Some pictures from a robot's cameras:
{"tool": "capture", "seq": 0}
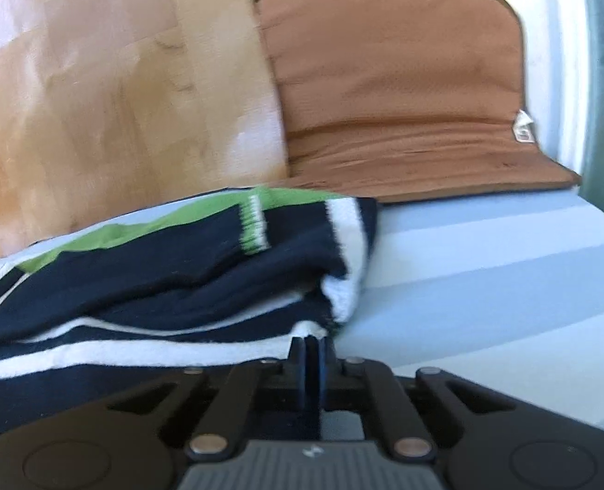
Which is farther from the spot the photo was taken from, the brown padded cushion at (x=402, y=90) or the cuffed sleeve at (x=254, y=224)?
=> The brown padded cushion, by depth.
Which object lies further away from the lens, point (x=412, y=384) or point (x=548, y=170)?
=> I think point (x=548, y=170).
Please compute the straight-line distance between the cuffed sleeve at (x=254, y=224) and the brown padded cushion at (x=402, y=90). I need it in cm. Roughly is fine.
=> The distance is about 25 cm.
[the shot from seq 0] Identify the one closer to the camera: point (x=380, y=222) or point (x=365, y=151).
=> Looks like point (x=380, y=222).
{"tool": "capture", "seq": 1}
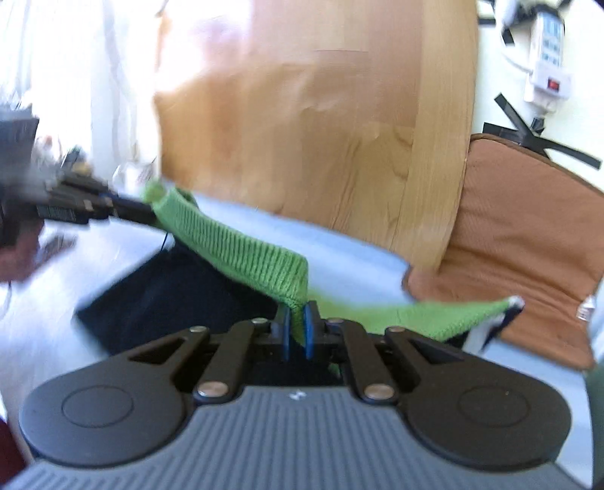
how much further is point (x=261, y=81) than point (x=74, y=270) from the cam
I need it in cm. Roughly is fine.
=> About 14 cm further away.
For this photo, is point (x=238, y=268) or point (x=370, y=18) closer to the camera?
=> Point (x=238, y=268), I think.
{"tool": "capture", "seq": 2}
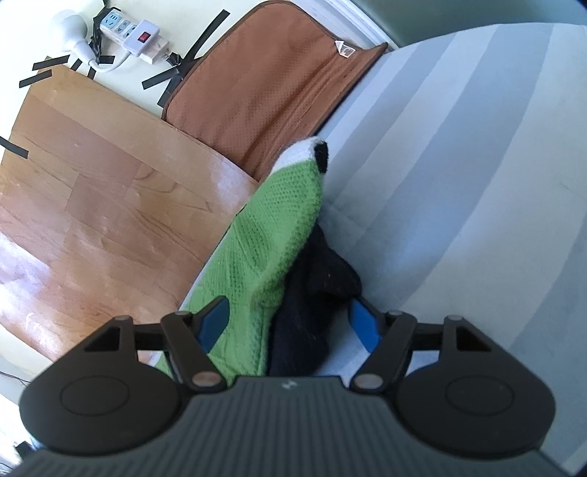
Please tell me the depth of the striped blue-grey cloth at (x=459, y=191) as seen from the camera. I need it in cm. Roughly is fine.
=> The camera is 13 cm from the striped blue-grey cloth at (x=459, y=191).
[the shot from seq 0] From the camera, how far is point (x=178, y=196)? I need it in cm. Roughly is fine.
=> It's roughly 43 cm from the lens.
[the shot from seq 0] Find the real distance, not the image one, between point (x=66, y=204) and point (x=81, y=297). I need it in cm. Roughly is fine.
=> Best guess: 31 cm.
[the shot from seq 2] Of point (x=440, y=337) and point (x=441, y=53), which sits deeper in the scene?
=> Point (x=441, y=53) is farther.
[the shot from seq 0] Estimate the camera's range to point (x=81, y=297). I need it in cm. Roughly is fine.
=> 20 cm from the camera.
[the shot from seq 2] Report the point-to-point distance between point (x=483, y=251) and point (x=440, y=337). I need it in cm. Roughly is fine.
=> About 5 cm.
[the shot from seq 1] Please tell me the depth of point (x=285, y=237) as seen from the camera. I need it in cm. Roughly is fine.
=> About 50 cm.
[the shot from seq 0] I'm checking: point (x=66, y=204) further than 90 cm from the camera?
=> No
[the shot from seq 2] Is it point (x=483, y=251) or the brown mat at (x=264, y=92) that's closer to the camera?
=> Point (x=483, y=251), by the look of it.
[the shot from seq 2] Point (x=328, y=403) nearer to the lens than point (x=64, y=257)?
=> Yes
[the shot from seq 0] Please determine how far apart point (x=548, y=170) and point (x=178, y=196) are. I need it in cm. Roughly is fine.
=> approx 45 cm
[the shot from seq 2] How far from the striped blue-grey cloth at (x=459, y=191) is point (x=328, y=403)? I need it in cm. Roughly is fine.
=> Around 13 cm, point to point.
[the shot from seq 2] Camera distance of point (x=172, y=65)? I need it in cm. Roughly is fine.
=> Approximately 40 cm.
